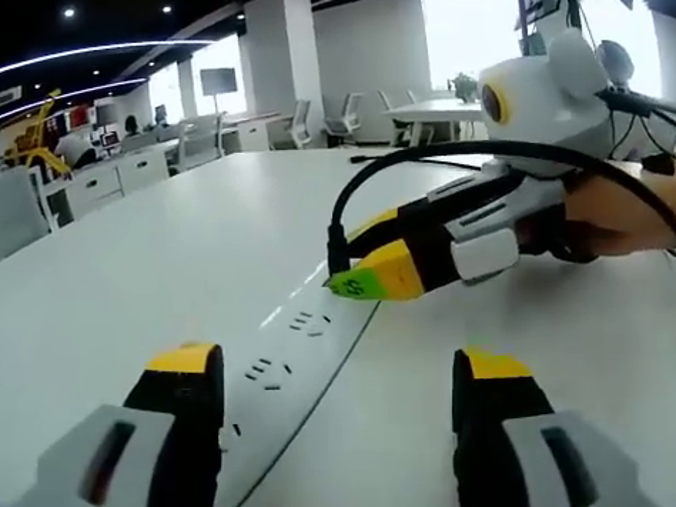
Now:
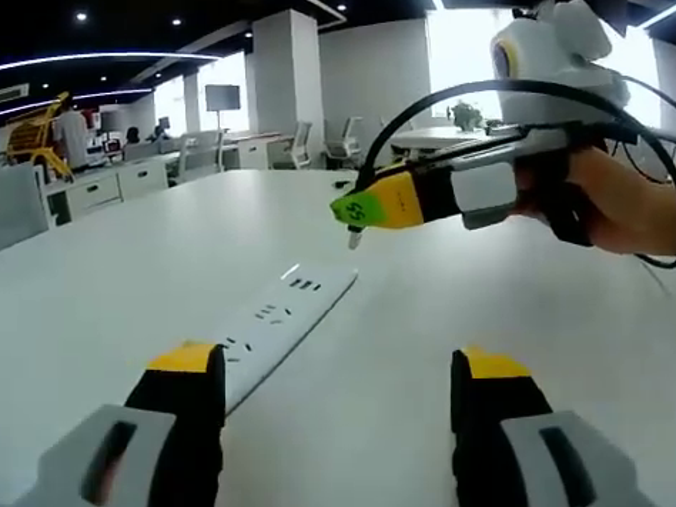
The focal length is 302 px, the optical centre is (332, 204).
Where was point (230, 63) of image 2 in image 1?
[223, 46]
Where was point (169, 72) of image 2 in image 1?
[162, 59]
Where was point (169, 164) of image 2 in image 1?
[168, 152]
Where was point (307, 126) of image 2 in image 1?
[306, 104]
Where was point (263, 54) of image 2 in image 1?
[257, 35]
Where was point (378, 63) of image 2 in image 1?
[375, 38]
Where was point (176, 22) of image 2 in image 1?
[166, 9]
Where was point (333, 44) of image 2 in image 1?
[328, 22]
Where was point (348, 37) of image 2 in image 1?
[343, 14]
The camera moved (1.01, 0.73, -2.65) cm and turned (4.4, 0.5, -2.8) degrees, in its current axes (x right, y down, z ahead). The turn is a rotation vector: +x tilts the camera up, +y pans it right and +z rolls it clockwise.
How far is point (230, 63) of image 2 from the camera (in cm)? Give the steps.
Same point in image 1: (223, 46)
Lens distortion: too large to triangulate
Depth by eye ≈ 539.7 cm
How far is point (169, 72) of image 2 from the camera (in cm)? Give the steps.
Same point in image 1: (162, 59)
Lens distortion: too large to triangulate
Depth by eye ≈ 550.5 cm
